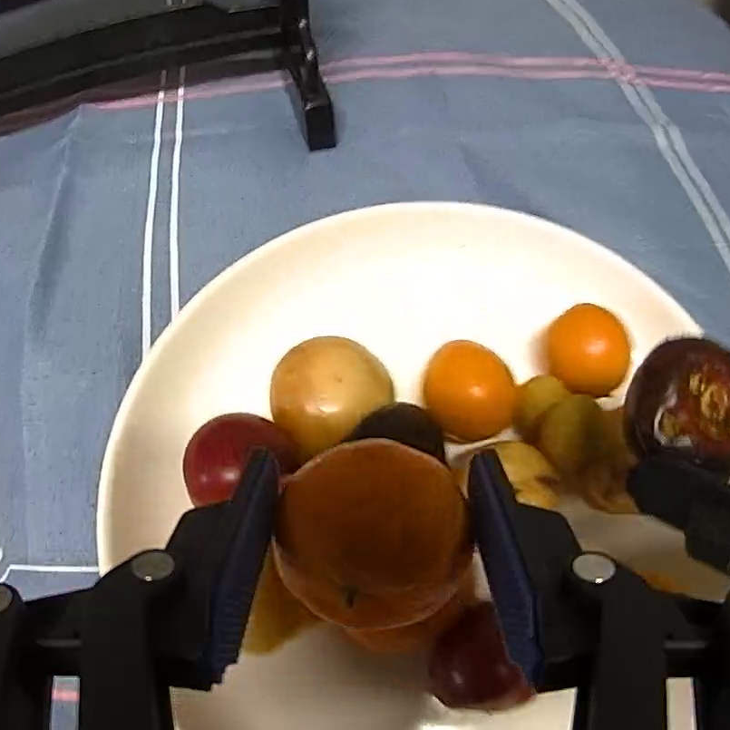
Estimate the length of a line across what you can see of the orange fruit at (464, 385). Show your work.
Physical size ~ 3.8 cm
Edge pixels: (437, 350), (501, 432)
Apparent size = sqrt((501 - 437)**2 + (432 - 350)**2) = 104 px
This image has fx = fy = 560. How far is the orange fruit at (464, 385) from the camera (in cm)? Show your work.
Depth = focal length * physical size / apparent size = 560 * 3.8 / 104 = 20.5 cm
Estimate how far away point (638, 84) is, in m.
0.336
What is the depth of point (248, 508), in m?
0.095
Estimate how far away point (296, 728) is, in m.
0.151
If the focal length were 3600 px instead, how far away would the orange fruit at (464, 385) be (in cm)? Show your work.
Depth = focal length * physical size / apparent size = 3600 * 3.8 / 104 = 131.5 cm
